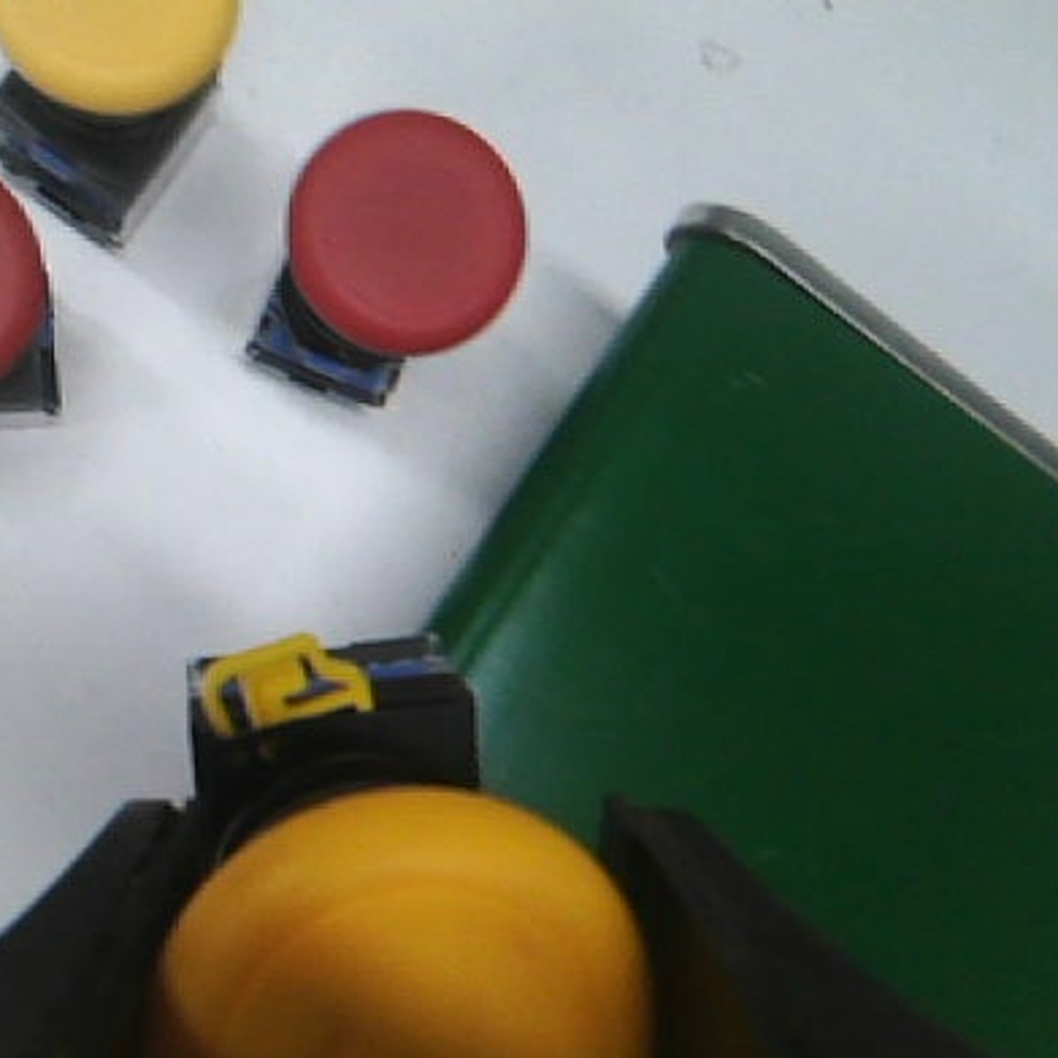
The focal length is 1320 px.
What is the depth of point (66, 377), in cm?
26.9
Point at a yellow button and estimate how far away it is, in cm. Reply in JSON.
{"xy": [109, 55], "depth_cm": 19.7}
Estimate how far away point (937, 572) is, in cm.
23.0
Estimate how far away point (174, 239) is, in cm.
27.4
